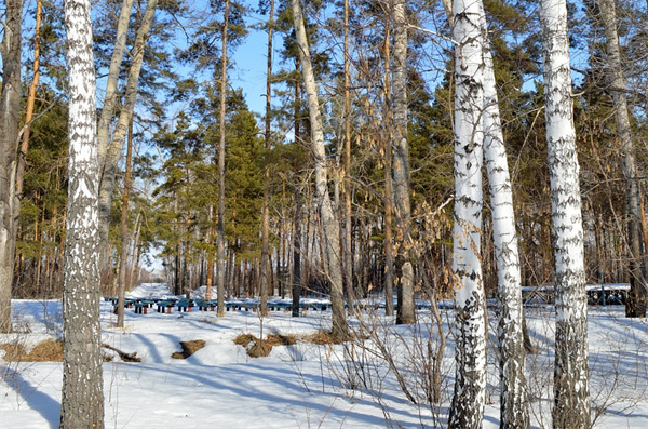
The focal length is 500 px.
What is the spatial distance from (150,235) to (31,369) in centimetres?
2940

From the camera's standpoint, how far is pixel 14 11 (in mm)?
11109

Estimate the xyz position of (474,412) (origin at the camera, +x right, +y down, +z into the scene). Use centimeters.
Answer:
(125, 163, 416)

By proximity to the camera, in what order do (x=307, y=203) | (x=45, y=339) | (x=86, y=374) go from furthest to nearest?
(x=45, y=339)
(x=307, y=203)
(x=86, y=374)

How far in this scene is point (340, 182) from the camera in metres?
4.81

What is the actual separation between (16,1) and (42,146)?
52.3ft

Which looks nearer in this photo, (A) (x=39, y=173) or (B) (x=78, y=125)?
(B) (x=78, y=125)

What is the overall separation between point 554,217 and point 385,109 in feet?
6.39

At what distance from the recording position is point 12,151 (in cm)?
1098

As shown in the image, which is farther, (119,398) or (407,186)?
(407,186)

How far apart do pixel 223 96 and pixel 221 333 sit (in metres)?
9.10

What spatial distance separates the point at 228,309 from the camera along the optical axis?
2233 centimetres

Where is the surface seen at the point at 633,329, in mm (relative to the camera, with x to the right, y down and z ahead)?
(7201, 2664, 11711)

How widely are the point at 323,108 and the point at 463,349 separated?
12.8 metres

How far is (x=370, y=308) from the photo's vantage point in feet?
18.4

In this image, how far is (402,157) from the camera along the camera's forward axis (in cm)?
1290

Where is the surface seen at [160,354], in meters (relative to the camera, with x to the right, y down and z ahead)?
(-3.82, 3.28, 11.75)

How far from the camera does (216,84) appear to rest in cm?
1878

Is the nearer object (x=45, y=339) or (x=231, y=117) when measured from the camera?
(x=45, y=339)

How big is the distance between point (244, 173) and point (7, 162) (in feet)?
65.4

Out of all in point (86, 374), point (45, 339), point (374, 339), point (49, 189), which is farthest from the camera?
point (49, 189)

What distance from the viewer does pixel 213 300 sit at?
26906mm

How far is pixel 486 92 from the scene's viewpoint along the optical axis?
16.5 feet
